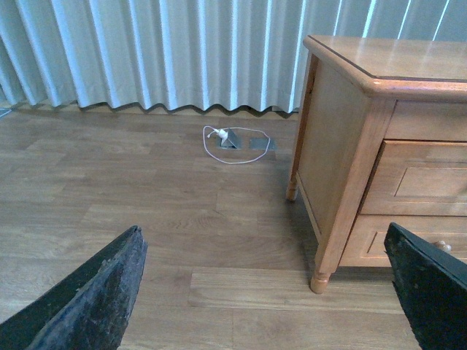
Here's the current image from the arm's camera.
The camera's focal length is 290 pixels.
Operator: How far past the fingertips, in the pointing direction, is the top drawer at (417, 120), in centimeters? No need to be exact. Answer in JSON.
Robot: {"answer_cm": 33}
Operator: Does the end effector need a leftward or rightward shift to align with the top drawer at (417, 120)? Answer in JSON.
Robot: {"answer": "right"}
